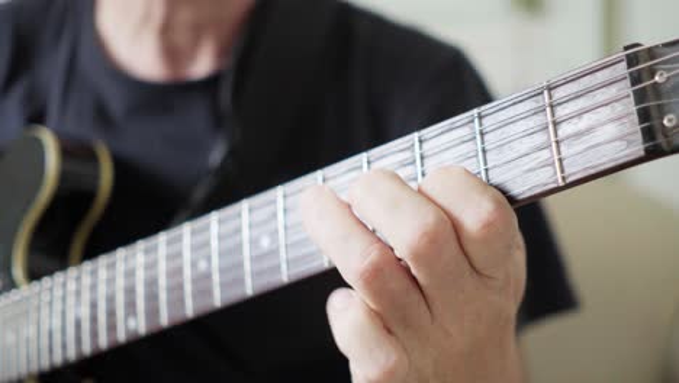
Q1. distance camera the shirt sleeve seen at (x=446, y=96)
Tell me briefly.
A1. Estimated at 77.8 centimetres.

